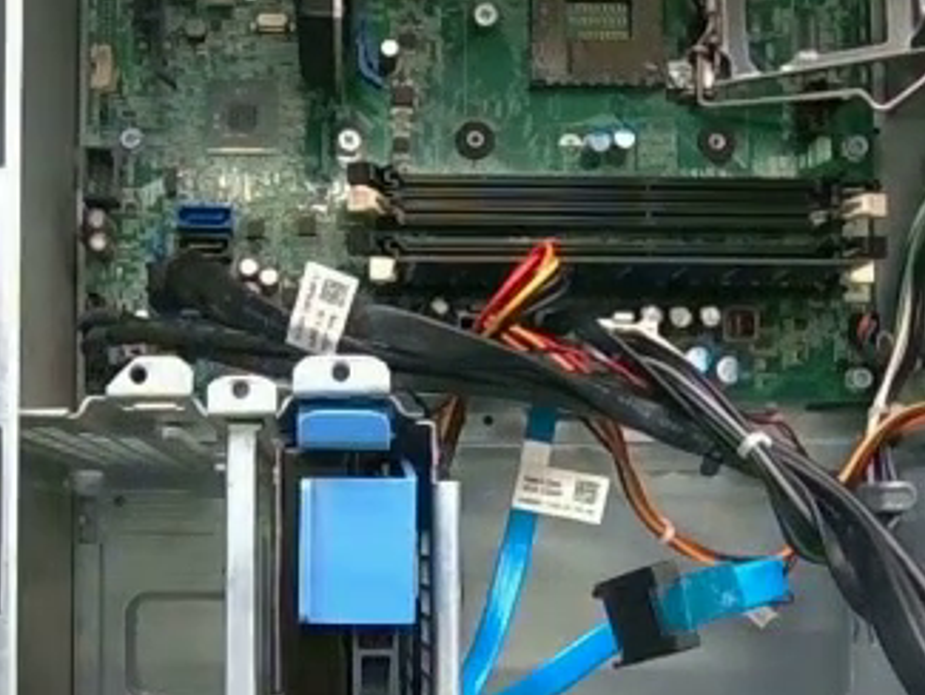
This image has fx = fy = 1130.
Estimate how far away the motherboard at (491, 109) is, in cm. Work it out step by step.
Real span ~ 24.1 cm
Edges: (86, 109), (875, 109)
Span in the image = 875 - 86 = 789 px
Distance = focal length * real span / span in the image = 1130 * 24.1 / 789 = 34.5 cm
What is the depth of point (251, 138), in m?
0.343
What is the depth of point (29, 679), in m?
0.290
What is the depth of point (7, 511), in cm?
19.0
